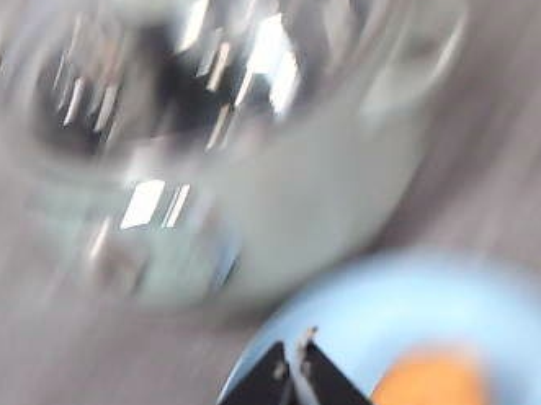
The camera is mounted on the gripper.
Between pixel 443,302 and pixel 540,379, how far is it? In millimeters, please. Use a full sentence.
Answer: Going straight from pixel 540,379 to pixel 443,302 covers 66 millimetres.
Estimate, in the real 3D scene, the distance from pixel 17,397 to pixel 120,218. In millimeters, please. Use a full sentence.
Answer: A straight line from pixel 17,397 to pixel 120,218 would be 157 millimetres long.
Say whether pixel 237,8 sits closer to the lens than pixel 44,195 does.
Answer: No.
